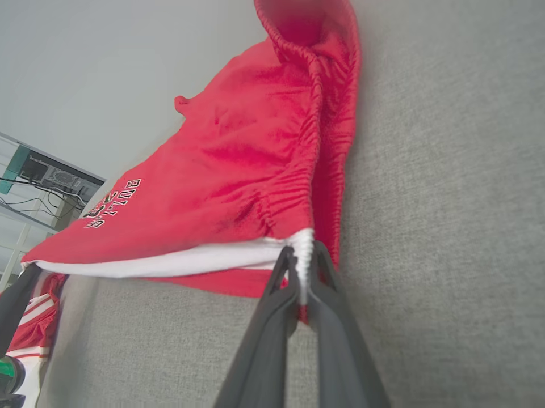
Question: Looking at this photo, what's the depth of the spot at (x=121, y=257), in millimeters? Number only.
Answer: 193

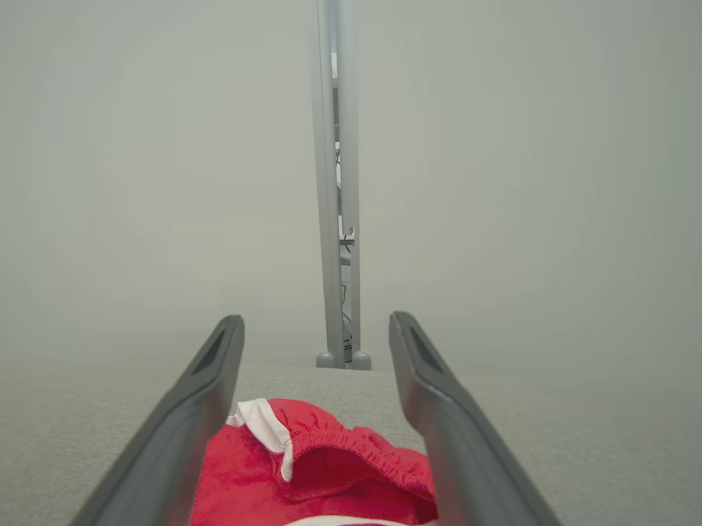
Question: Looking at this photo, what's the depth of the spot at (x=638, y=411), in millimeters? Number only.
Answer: 368

